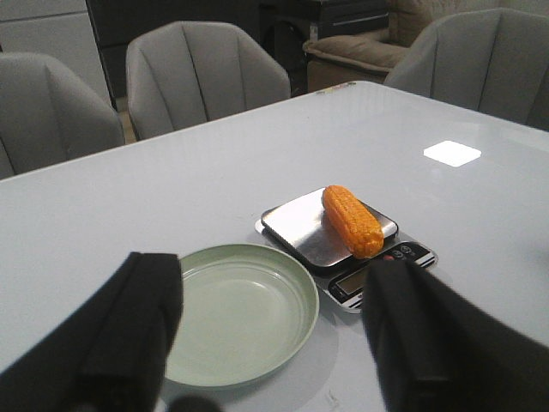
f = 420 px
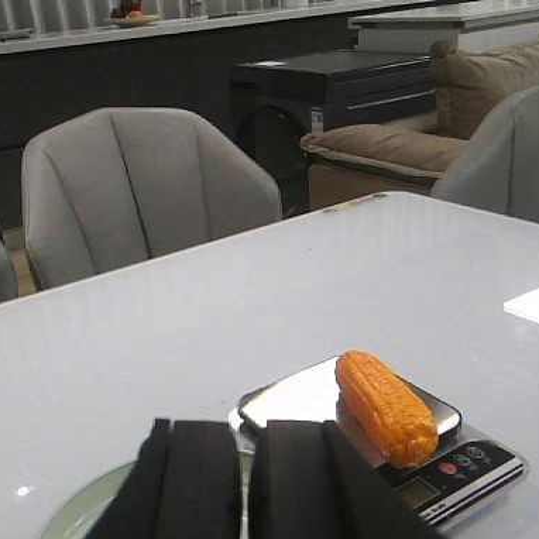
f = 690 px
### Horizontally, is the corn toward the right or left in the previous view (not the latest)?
right

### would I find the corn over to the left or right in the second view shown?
right

